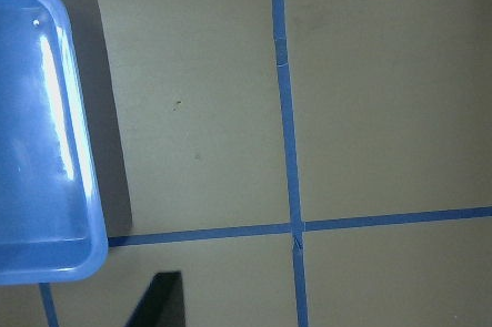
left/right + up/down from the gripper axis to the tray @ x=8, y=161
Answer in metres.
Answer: 0.272 to the left / 0.035 down
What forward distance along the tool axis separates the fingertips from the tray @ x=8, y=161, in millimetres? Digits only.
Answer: 297
